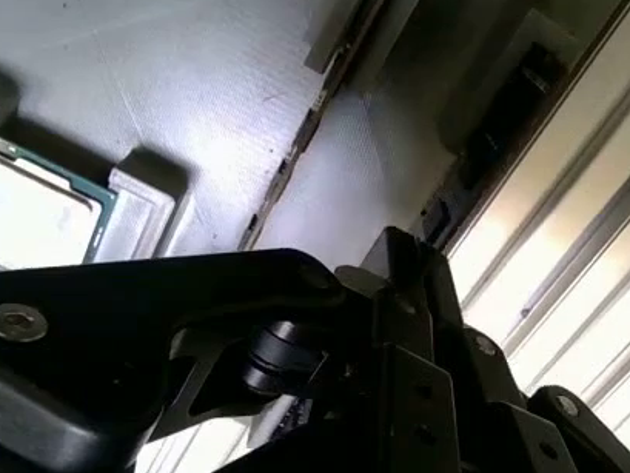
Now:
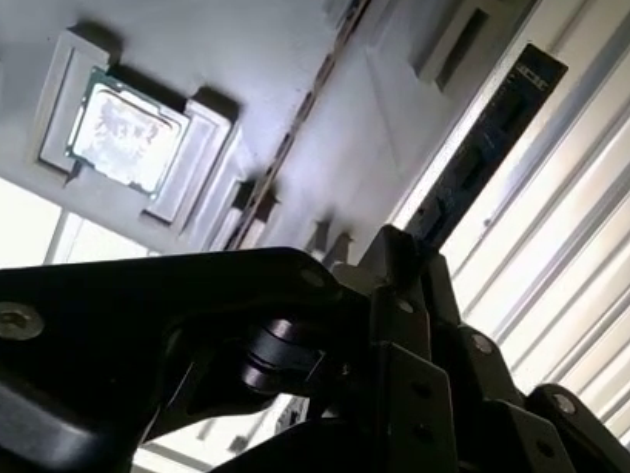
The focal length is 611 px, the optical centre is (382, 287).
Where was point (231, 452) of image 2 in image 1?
out of view
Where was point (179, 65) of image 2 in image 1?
[102, 118]
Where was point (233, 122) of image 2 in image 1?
[179, 198]
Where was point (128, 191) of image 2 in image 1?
hidden
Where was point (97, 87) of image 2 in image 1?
out of view
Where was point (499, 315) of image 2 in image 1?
hidden
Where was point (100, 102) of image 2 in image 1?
out of view
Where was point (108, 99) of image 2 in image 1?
out of view
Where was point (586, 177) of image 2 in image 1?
out of view
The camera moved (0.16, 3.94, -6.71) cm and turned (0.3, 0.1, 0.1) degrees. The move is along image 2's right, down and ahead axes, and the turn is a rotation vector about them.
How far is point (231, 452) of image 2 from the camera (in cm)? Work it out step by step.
Same point in image 1: out of view, so can't triangulate
Estimated depth: about 33.4 cm
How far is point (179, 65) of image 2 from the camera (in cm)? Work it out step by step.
Same point in image 1: (102, 118)
Lens distortion: small
With the camera's turn undone = (102, 118) rotated by (-0.3, -0.1, -0.1) degrees = (101, 122)
Shift in x = 101 - 179 = -78 px
Pixels from centre = 101 - 382 = -281 px
Depth = (focal length * move right - pixels from centre * move ahead) / shift = (611 * 0.16 - (-281) * (-6.71)) / (-78) = (97.76 - 1885.51) / (-78) = -1787.75 / (-78) = 22.9 cm
